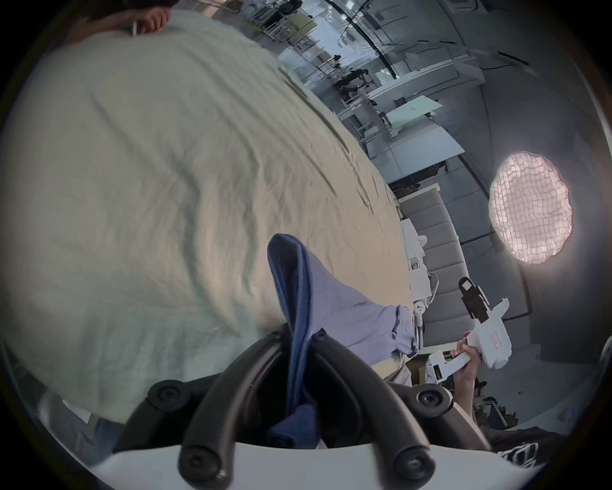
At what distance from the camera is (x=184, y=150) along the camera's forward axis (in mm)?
163

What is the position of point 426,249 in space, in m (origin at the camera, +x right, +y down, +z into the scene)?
(0.830, 0.028, 1.071)

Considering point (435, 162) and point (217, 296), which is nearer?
point (217, 296)

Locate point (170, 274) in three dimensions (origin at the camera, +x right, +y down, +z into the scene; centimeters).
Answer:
(-11.9, 2.5, 12.9)

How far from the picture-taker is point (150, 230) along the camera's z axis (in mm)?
123

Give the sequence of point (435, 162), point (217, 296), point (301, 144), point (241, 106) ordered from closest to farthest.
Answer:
point (217, 296) < point (241, 106) < point (301, 144) < point (435, 162)

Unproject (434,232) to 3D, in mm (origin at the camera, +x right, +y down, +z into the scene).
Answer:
(905, -98, 1071)

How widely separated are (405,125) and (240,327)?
15.507ft

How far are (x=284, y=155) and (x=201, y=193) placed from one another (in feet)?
0.642

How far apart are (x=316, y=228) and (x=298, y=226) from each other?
0.047 m

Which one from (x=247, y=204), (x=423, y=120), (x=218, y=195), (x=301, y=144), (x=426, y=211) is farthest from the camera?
(x=423, y=120)

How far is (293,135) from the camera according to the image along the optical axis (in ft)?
1.188

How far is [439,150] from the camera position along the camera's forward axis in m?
2.248

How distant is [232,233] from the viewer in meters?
0.191

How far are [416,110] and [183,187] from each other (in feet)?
15.274

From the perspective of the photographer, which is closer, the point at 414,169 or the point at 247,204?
the point at 247,204

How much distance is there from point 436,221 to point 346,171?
0.968 metres

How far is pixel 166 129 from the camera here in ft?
0.478

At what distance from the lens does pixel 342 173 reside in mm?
518

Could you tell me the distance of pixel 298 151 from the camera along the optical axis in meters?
0.355

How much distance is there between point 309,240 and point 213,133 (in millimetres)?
220

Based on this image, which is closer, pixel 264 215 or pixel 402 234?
pixel 264 215

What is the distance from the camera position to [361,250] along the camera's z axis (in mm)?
448
